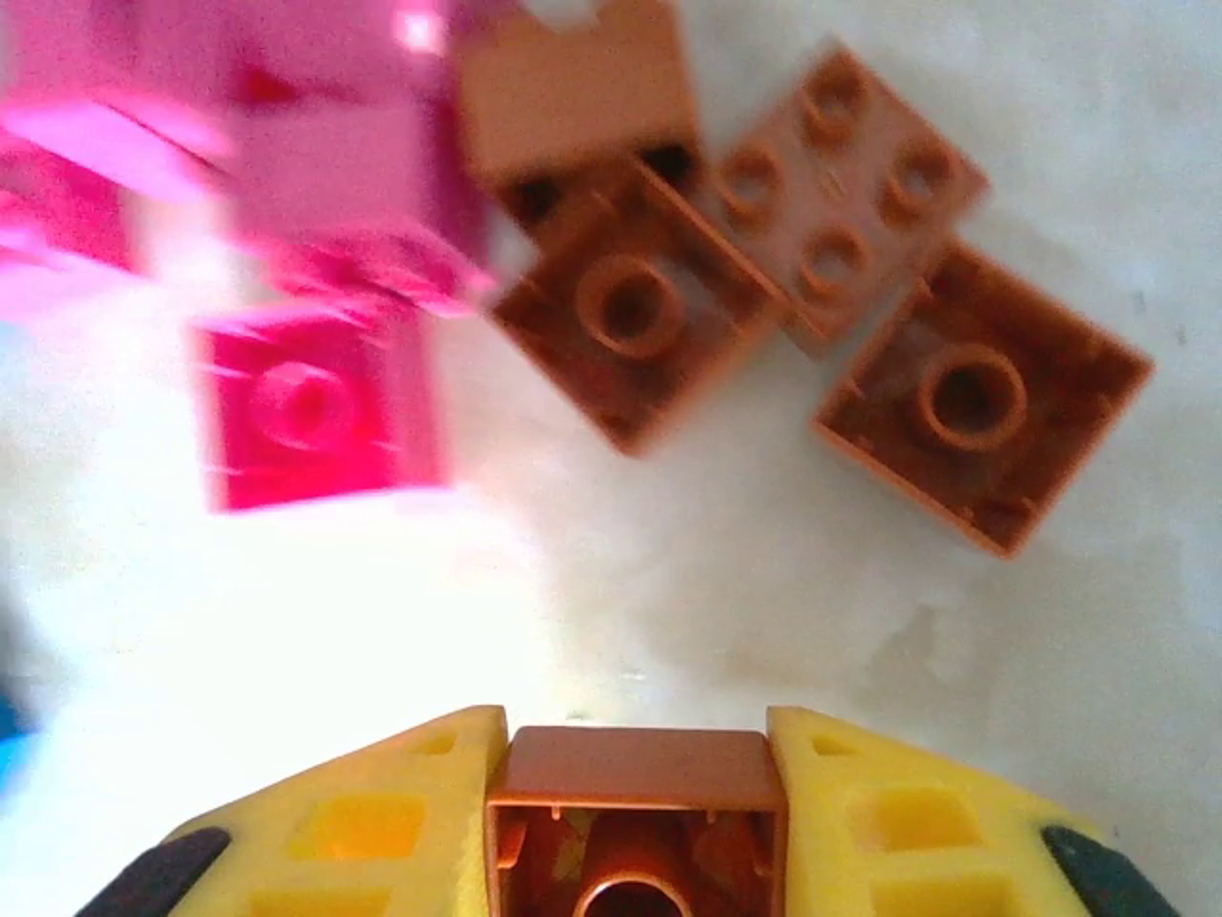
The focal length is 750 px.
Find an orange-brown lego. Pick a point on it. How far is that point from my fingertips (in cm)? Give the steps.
Where the fingertips would meet: at (616, 750), depth ≈ 9.3 cm
Orange-brown lego: at (646, 822), depth ≈ 7.3 cm
Forward = object depth - fingertip depth = 7.3 - 9.3 = -2.0 cm
Right of the fingertips ≈ 0.3 cm
Down from the fingertips ≈ -0.1 cm
Total distance = √(forward² + right² + down²) = √((-2.0)² + 0.3² + (-0.1)²) = 2.0 cm
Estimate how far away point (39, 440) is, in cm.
15.0
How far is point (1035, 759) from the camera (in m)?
0.117
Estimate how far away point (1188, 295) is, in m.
0.115
